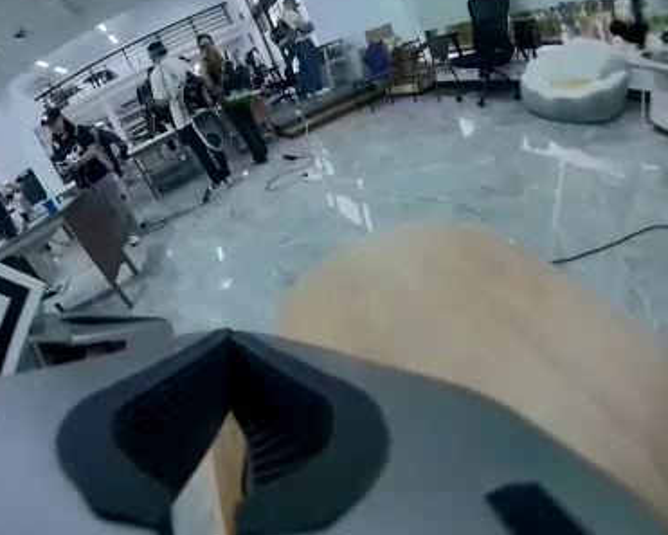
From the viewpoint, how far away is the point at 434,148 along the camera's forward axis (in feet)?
6.33

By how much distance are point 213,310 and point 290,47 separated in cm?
404.6

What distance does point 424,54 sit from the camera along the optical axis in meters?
2.93

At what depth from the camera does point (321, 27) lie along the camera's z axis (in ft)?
12.38

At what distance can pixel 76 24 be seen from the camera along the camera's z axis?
4.638 feet

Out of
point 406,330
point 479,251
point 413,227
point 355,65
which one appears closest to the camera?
point 406,330

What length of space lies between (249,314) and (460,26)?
373.6 centimetres

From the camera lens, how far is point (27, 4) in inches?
26.01

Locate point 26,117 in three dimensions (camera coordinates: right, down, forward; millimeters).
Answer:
(-3925, -1813, 1676)

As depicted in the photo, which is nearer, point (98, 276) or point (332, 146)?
point (98, 276)

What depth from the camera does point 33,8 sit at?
0.75 metres

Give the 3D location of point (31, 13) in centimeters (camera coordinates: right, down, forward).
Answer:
(-284.3, -248.6, 79.0)

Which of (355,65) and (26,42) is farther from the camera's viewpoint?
(355,65)

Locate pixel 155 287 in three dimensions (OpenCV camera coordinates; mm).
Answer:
(-1089, 173, 1486)

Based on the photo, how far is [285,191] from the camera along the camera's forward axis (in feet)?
6.74

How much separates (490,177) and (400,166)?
0.60m

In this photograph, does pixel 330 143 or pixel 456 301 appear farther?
pixel 330 143

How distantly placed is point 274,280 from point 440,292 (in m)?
0.94

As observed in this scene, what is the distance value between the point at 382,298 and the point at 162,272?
5.204ft

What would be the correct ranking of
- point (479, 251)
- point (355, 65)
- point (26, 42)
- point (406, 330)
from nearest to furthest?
point (406, 330)
point (479, 251)
point (26, 42)
point (355, 65)

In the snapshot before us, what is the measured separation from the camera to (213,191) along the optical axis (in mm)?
2535

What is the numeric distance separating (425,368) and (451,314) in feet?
0.34

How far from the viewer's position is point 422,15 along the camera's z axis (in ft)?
8.81
